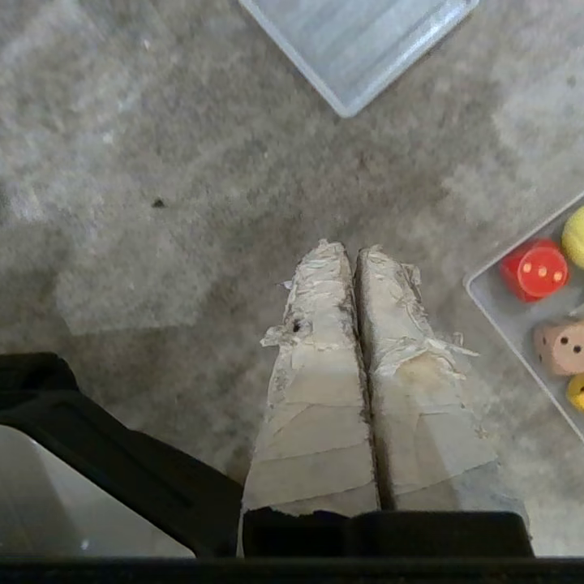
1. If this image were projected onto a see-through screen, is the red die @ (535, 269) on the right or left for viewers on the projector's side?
right
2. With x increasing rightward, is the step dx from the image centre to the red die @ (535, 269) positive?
yes
